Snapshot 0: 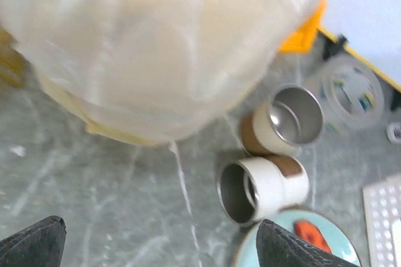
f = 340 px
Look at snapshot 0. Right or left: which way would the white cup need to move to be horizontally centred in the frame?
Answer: Left.
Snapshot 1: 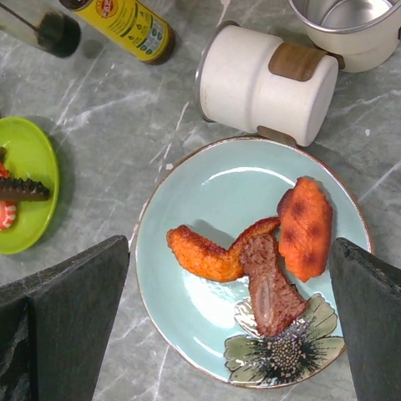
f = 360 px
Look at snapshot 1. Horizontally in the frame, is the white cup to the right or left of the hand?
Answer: Right.
